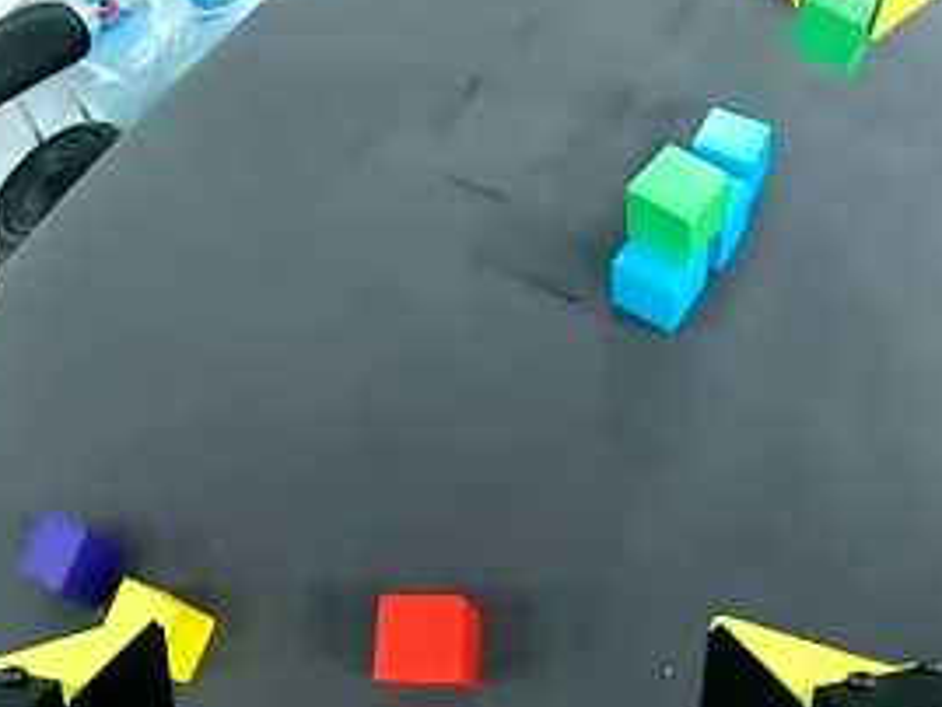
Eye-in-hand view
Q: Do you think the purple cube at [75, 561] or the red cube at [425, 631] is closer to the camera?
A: red cube
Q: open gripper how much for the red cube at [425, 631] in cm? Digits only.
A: 3.4
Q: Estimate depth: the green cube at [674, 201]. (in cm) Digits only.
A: 25.6
